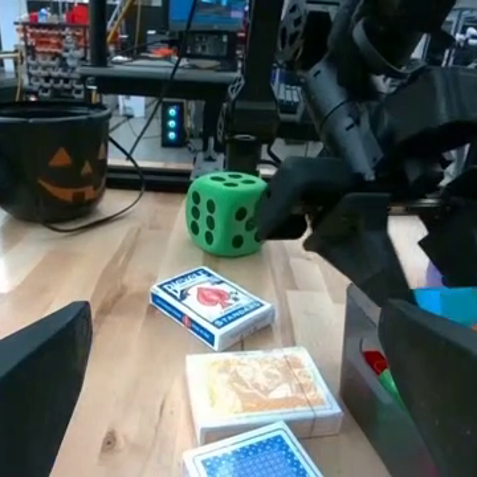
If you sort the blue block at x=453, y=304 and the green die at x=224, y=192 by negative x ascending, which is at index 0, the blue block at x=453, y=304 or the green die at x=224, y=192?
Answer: the blue block
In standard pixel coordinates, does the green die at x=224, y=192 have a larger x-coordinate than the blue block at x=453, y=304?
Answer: no
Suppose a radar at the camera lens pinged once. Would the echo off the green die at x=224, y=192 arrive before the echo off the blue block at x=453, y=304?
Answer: no
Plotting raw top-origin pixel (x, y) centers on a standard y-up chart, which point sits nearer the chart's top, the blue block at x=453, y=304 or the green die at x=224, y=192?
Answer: the blue block
